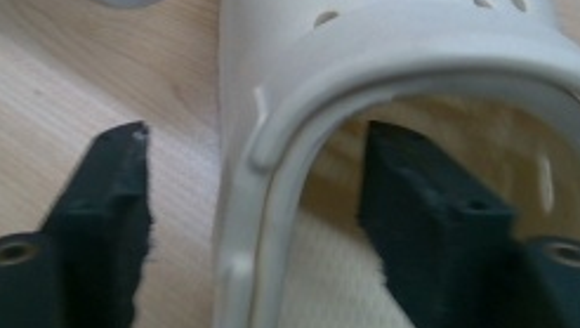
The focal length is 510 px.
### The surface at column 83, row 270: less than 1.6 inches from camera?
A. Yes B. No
B

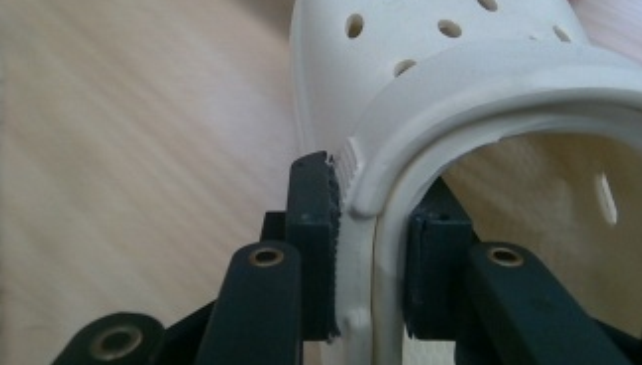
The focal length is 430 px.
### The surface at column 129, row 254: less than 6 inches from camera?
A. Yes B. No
B

